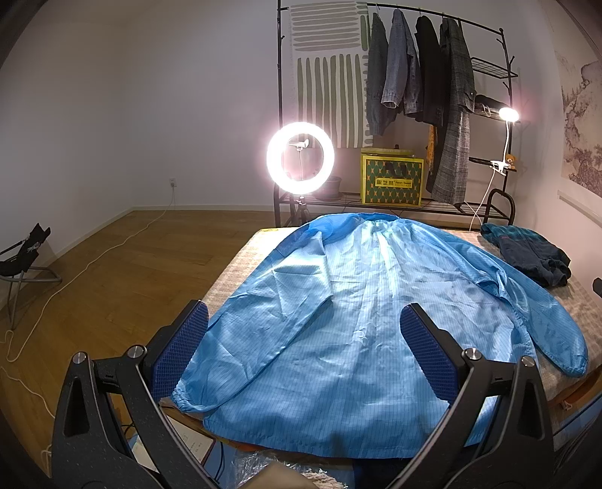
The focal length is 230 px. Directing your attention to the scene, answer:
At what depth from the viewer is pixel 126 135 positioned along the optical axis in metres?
1.84

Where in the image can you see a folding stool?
(23,256)

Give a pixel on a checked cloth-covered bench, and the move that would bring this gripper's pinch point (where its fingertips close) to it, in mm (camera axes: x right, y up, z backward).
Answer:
(241,263), offset (-165, -35, -499)

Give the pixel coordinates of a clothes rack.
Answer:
(511,94)

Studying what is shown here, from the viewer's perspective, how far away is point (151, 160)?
1951mm

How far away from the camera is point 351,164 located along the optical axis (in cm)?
132.4

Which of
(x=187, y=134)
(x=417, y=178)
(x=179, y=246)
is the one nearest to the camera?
(x=417, y=178)

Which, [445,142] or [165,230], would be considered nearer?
[445,142]

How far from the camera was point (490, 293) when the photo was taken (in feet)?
1.27

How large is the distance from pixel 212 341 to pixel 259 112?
1.63 meters

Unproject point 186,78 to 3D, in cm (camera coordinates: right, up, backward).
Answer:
(-102.7, 143.6, -151.6)

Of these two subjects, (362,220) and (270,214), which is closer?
(362,220)

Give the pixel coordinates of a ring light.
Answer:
(300,164)

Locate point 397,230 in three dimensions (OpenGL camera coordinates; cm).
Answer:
(29.8, 2.5, -67.3)

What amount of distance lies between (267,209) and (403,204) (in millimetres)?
1100

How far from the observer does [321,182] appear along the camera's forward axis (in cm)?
87.6

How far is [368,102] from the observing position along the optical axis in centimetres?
90.8

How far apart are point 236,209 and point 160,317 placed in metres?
1.28

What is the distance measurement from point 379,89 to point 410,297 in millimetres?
896

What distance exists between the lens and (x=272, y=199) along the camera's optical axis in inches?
72.75

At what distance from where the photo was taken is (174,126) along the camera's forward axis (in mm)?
1749

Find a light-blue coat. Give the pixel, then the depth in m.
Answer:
[350,301], 0.442 m
